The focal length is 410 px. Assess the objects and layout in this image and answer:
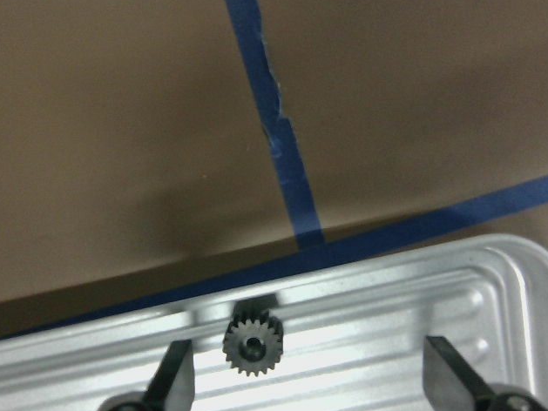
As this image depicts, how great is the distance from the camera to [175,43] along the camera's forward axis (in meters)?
0.136

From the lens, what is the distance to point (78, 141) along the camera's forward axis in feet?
0.468

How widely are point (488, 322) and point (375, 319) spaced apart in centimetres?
4.3

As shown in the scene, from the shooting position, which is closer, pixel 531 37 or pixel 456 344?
pixel 531 37

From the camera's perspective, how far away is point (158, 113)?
14.1 cm

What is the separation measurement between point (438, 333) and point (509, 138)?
7.6cm

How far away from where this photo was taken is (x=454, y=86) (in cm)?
13.8

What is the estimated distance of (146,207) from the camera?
0.147 meters

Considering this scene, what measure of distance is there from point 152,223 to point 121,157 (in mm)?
26

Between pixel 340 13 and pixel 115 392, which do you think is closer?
pixel 340 13

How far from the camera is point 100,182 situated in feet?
0.477

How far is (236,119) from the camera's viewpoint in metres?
0.141

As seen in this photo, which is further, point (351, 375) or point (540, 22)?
point (351, 375)

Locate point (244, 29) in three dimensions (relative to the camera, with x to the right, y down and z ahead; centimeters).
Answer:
(-1.0, -5.9, 13.5)

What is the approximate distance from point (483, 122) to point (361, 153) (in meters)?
0.043

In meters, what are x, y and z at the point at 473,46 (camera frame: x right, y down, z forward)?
(0.067, -0.054, 0.136)

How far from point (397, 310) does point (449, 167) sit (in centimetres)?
5.6

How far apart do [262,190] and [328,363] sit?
7.2 cm

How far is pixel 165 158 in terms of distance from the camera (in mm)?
144

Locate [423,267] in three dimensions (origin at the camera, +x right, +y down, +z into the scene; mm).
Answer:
(55, 23, 149)

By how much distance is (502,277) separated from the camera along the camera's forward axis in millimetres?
149
